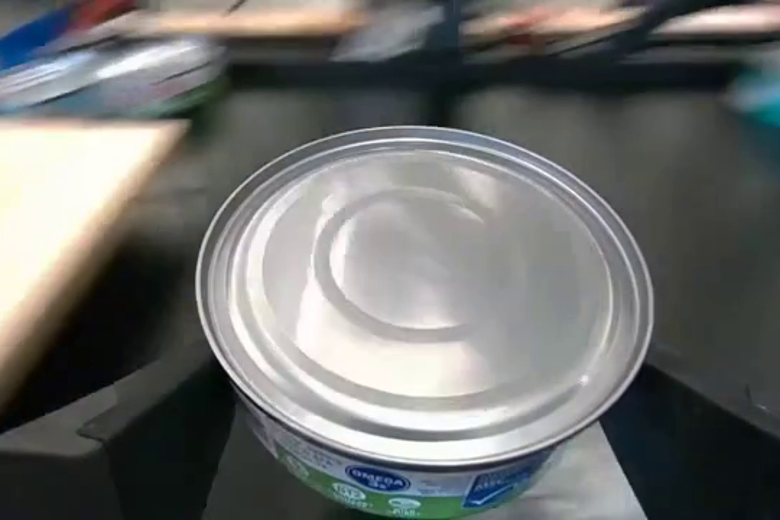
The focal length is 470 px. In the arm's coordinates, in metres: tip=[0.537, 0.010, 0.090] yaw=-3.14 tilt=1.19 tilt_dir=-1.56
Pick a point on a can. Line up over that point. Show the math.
Can: at (423, 280)
Where the gripper would land: (415, 346)
Gap right in the picture ≈ 0.000 m
Gap up in the picture ≈ -0.007 m (as if seen from straight overhead; perspective puts the point's pixel above the landing spot)
Picture right, in the arm's axes = (cos(yaw), sin(yaw)) = (cos(-3.14), sin(-3.14)) = (-1.000, -0.002)
Picture up, in the arm's axes = (-sin(yaw), cos(yaw)) = (0.002, -1.000)
Move = gap right · picture right + gap up · picture up = 0.000 · (-1.000, -0.002) + (-0.007) · (0.002, -1.000) = (0.000, 0.007) m
Goal = tip + move = (0.537, 0.010) + (0.000, 0.007) = (0.537, 0.017) m
Length of the move = √(0.000² + 0.007²) = 0.007 m
Lined up to begin with (within 0.02 m)? 0.007 < 0.02, so yes
